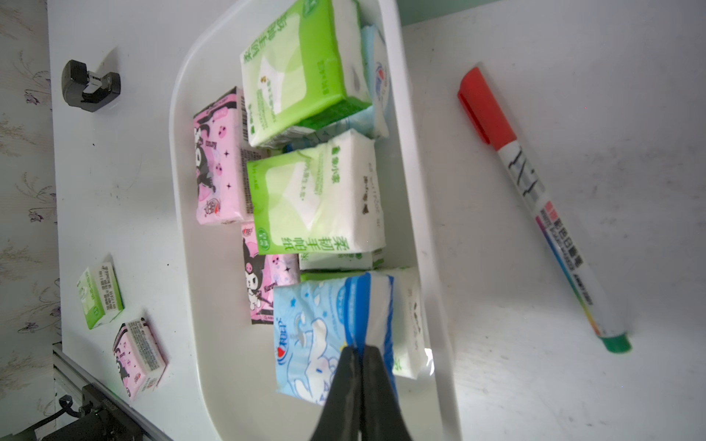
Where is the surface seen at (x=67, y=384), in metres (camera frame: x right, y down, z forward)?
(-0.559, 0.301, 0.483)

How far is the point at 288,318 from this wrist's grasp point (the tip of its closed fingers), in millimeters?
34

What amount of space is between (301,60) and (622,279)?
173 mm

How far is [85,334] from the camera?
43.7 cm

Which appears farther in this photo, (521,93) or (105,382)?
(105,382)

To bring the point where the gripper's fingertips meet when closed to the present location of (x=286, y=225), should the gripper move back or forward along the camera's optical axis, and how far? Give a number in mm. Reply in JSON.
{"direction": "forward", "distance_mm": 25}

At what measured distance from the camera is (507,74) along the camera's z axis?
0.425 feet

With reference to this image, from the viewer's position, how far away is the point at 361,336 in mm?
89

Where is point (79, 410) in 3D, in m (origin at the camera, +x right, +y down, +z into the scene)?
(-0.444, 0.290, 0.401)

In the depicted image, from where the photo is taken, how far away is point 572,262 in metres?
0.114

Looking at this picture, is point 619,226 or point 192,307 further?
point 192,307

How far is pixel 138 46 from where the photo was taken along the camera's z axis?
0.312m

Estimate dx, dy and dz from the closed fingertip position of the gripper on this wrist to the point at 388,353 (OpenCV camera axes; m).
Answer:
(0.014, -0.002, 0.002)

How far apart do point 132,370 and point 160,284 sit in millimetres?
93

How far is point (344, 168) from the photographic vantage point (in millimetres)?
106

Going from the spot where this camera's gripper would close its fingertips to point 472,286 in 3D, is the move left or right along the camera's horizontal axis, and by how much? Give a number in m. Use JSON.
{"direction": "right", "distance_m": 0.068}

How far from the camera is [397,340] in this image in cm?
11.2

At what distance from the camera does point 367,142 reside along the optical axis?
116 mm

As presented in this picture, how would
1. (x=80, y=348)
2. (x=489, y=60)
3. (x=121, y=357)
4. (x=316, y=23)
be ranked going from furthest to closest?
(x=80, y=348)
(x=121, y=357)
(x=489, y=60)
(x=316, y=23)

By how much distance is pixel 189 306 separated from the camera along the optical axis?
16.0cm

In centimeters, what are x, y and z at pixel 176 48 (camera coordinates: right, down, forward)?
(-19.4, -17.5, 27.1)

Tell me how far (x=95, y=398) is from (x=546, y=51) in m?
0.670

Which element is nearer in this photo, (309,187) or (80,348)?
(309,187)

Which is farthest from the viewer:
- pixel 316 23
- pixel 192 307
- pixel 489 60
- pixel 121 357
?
pixel 121 357

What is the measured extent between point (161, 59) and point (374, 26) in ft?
0.986

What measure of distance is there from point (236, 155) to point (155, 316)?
0.964 ft

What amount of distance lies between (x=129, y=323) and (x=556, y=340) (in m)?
0.428
